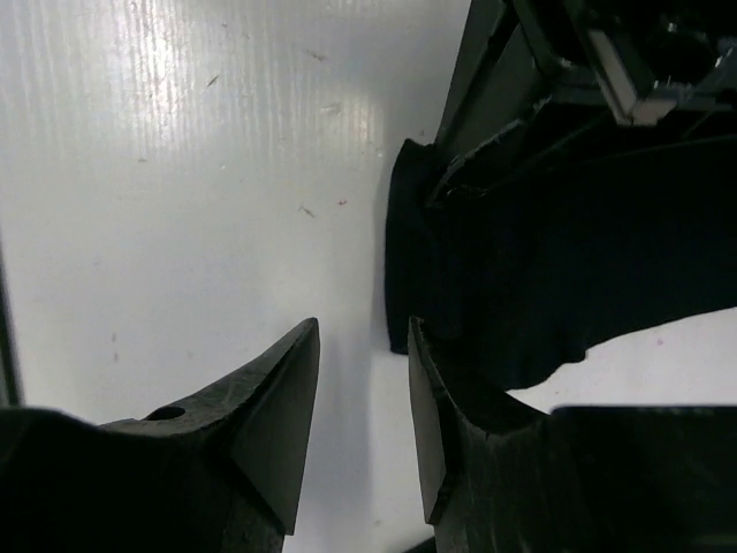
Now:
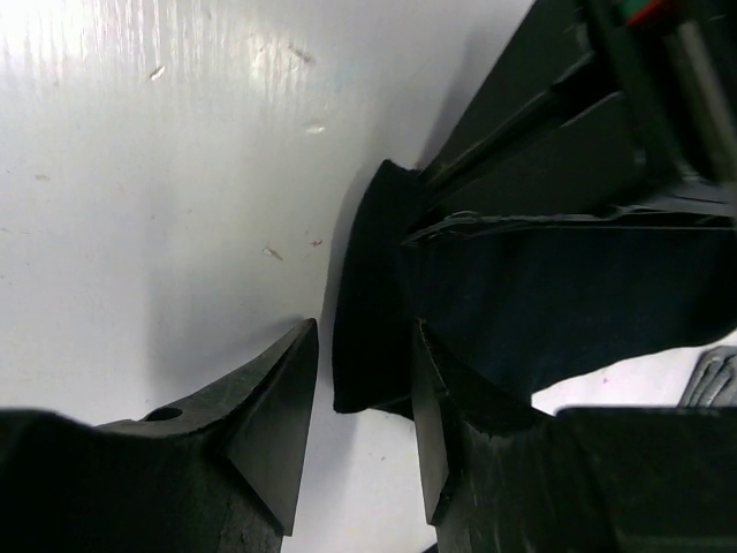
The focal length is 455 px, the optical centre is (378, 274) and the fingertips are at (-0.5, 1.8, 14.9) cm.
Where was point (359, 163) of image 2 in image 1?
[379, 140]
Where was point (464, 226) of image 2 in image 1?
[465, 174]
